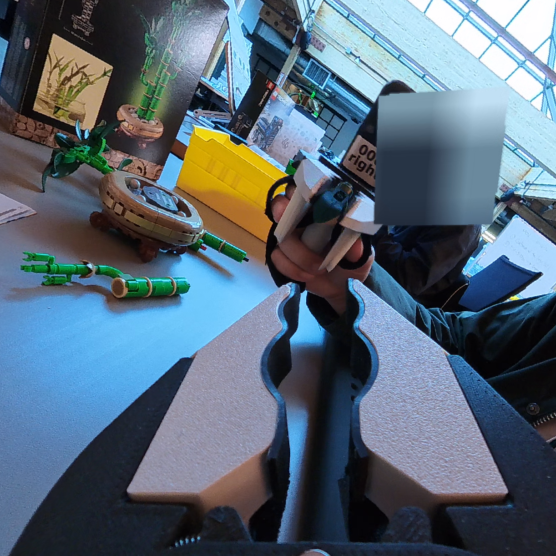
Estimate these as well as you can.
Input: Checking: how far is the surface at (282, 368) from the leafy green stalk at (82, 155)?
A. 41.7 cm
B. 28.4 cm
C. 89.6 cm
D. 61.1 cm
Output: A. 41.7 cm
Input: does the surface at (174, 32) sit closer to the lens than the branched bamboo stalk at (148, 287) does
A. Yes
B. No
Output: B. No
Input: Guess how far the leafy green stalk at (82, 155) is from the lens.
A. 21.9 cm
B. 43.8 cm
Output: B. 43.8 cm
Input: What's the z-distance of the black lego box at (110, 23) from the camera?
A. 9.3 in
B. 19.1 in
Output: B. 19.1 in
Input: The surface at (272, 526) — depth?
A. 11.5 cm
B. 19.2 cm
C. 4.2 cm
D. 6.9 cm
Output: B. 19.2 cm
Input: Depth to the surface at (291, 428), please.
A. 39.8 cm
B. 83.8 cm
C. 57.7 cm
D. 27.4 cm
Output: D. 27.4 cm
